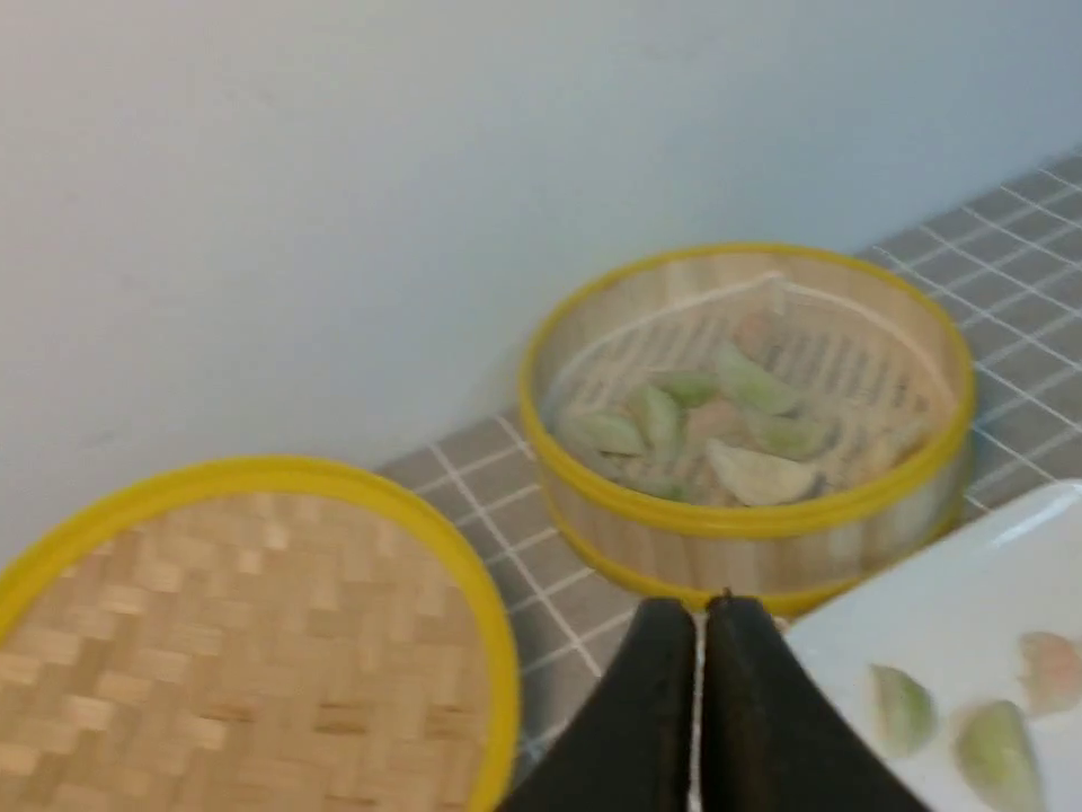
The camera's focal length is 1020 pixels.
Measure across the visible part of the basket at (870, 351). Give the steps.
Real span ≈ 24.0 cm
Opposite edges: (520, 409), (968, 444)
Span in the image = √((968 − 520)² + (444 − 409)²) = 449 px
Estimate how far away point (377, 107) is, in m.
0.529
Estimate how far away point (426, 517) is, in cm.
50.7
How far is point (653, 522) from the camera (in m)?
0.500
